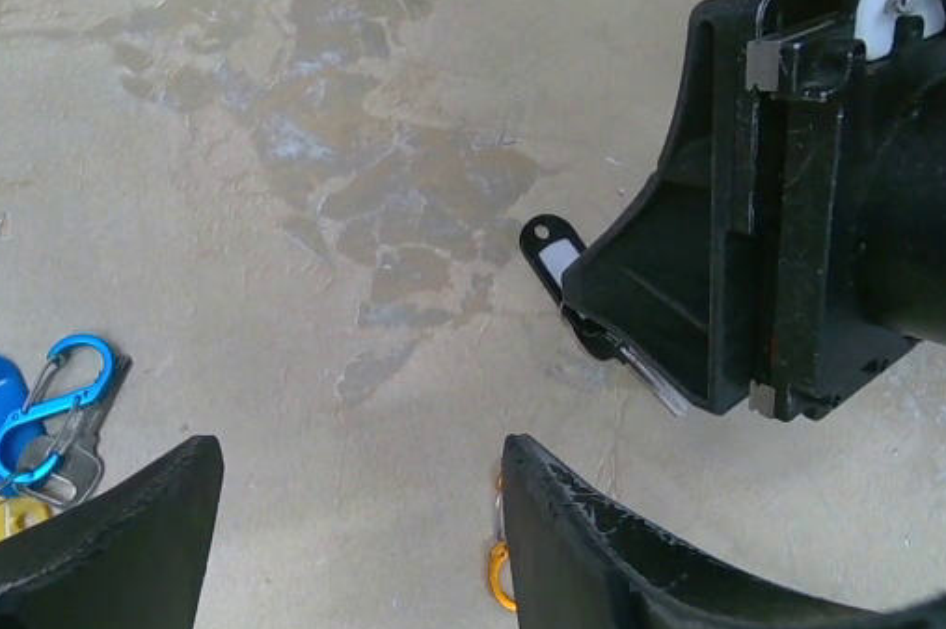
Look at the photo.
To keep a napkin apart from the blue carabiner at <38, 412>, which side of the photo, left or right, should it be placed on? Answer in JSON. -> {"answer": "right"}
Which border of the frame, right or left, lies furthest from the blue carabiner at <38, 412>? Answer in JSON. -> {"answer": "right"}
